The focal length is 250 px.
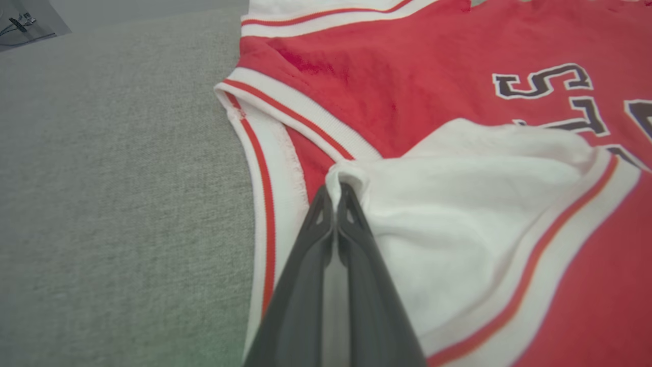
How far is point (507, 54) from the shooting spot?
0.515 feet

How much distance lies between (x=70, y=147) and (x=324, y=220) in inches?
5.51

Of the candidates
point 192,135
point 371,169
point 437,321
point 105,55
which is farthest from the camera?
point 105,55

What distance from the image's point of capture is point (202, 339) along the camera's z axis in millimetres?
81

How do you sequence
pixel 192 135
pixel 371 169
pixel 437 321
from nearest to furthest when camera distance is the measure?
pixel 437 321, pixel 371 169, pixel 192 135

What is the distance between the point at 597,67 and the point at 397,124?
151 mm

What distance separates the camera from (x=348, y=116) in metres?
0.122

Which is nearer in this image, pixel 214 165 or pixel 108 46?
pixel 214 165

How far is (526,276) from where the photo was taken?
0.087m

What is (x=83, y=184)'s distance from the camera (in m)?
0.110

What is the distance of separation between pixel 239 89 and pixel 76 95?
11.2 cm

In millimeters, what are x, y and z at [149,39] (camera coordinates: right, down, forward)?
(-133, -102, 181)

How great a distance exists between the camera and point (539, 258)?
9.1 centimetres

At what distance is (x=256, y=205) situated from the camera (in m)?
0.104

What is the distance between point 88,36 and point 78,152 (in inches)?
5.64

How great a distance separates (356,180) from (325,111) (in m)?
0.042

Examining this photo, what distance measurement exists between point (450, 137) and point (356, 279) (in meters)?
0.081

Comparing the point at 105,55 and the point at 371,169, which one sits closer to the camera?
the point at 371,169

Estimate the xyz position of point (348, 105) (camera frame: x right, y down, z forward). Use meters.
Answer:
(0.012, -0.036, 0.127)

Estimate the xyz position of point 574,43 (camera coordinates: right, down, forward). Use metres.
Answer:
(0.175, -0.092, 0.164)

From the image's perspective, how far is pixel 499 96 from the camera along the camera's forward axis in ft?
0.445

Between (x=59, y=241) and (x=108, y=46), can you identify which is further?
(x=108, y=46)

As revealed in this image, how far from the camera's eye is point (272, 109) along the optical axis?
12.1cm
